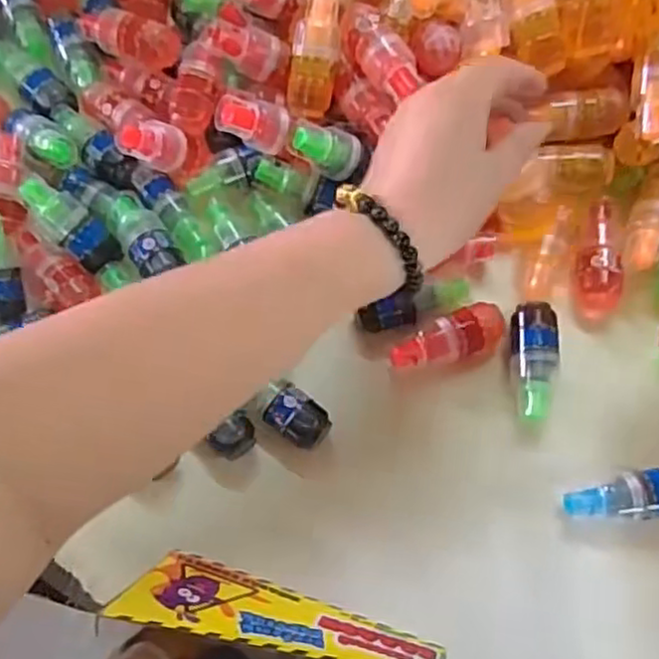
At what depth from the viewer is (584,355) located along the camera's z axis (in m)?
0.461

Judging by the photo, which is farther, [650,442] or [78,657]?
[650,442]

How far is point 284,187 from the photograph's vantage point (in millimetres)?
481

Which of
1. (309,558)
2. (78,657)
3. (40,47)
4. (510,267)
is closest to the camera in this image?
(78,657)

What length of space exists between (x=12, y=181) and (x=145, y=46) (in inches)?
5.24

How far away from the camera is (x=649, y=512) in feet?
1.324

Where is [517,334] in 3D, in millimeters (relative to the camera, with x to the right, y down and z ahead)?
(123, 5, 454)

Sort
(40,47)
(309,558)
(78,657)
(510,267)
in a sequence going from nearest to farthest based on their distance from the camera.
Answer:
(78,657)
(309,558)
(510,267)
(40,47)

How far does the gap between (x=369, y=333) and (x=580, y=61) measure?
0.228 m

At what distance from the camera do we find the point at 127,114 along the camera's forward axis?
509 millimetres

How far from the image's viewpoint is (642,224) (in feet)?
1.520

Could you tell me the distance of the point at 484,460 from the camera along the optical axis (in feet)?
1.453

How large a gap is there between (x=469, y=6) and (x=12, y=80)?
33.4 centimetres

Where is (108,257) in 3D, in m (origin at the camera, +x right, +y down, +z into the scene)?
(-0.150, -0.047, 0.471)

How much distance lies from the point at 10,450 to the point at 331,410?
232 millimetres

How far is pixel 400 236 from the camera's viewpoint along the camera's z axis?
12.49 inches

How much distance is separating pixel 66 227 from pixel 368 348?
8.37 inches

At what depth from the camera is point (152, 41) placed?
496mm

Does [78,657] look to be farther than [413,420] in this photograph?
No

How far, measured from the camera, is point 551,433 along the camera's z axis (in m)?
0.443

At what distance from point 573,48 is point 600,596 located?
0.348 m

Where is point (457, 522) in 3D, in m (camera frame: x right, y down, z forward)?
(0.081, 0.124, 0.433)
